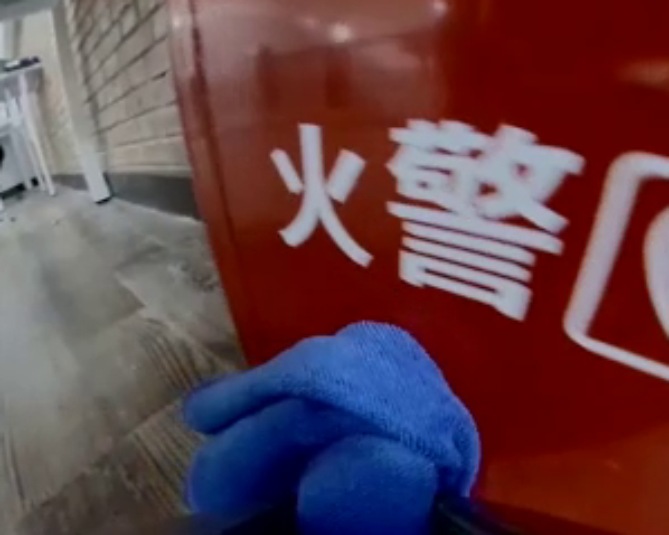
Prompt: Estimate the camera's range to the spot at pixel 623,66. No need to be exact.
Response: 4cm.

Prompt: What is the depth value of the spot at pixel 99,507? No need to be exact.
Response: 17cm.

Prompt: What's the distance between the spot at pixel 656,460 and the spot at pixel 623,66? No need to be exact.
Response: 8cm.

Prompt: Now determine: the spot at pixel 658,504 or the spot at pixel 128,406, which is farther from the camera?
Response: The spot at pixel 128,406.

